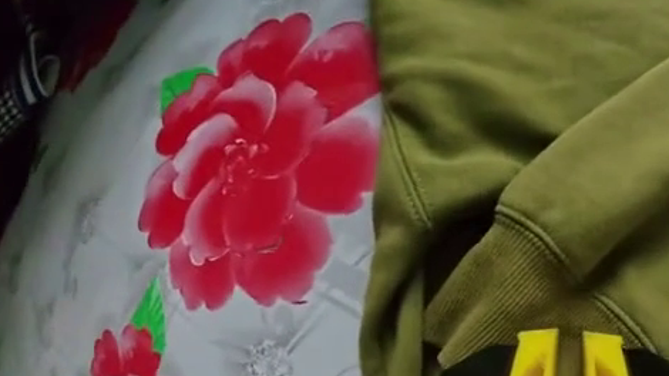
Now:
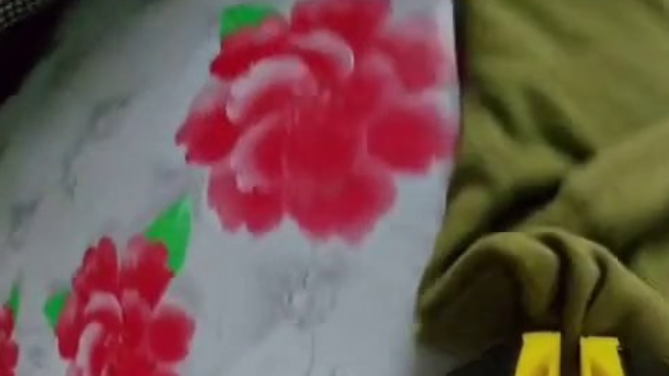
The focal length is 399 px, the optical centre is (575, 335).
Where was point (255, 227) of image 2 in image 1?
[212, 302]
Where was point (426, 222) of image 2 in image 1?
[365, 266]
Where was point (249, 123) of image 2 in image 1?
[193, 194]
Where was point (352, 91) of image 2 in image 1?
[276, 136]
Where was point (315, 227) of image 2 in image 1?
[261, 292]
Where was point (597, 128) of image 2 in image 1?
[556, 104]
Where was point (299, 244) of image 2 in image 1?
[251, 312]
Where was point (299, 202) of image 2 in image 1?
[244, 269]
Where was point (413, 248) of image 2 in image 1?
[356, 298]
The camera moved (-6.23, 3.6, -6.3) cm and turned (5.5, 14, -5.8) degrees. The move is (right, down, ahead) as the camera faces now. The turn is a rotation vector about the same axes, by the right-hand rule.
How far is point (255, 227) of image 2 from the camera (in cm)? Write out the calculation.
Same point in image 1: (212, 302)
Lens distortion: too large to triangulate
Estimated depth ≈ 19.1 cm
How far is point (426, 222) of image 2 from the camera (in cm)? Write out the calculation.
Same point in image 1: (365, 266)
Lens distortion: too large to triangulate
Estimated depth ≈ 22.9 cm
